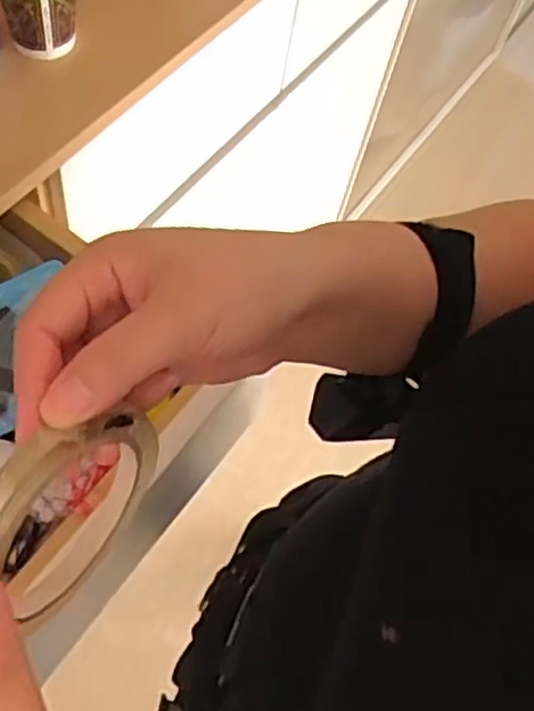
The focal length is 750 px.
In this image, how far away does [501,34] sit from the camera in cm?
198.7

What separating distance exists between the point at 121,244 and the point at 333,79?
1.002 metres

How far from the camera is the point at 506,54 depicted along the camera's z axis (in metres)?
2.045

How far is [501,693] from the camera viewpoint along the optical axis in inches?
14.91

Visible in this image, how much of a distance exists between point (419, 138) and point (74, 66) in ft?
4.535

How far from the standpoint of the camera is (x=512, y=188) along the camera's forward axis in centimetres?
250.1

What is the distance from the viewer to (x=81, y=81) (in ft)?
2.148

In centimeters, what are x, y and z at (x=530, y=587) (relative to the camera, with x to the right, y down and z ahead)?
(12.6, 11.0, 39.0)

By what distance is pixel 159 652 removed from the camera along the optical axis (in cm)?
129.9

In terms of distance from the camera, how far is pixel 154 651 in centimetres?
129.6

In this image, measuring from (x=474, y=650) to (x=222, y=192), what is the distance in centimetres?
105.7

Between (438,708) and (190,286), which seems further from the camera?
(438,708)

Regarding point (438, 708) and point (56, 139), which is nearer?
point (438, 708)

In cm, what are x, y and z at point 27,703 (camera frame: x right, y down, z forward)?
(-7.1, 10.2, 22.8)

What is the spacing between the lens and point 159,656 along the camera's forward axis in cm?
129.8

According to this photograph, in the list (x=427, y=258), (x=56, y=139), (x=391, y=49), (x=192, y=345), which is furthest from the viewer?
(x=391, y=49)

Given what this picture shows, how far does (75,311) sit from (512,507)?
0.242 meters

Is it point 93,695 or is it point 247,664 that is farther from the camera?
point 93,695

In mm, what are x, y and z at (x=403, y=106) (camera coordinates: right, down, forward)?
(297, -548, 1625)

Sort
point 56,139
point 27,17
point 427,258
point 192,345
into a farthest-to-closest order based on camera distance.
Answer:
point 56,139 > point 27,17 > point 427,258 > point 192,345

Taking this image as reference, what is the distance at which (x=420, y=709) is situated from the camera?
1.252 feet

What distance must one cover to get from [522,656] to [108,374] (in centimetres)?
24.7

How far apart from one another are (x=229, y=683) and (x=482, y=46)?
186.8cm
